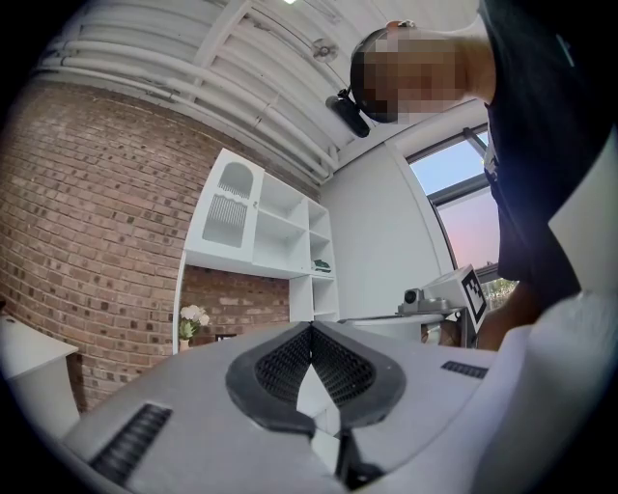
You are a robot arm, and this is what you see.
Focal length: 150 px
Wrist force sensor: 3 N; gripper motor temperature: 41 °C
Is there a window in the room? Yes, there is a window on the right side, behind the person.
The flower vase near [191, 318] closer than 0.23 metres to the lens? Nope.
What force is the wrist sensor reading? 3 N
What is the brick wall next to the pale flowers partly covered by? A white shelving unit is in front of the brick wall, above the flowers.
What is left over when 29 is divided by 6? 5
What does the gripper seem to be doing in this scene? Handling some white material
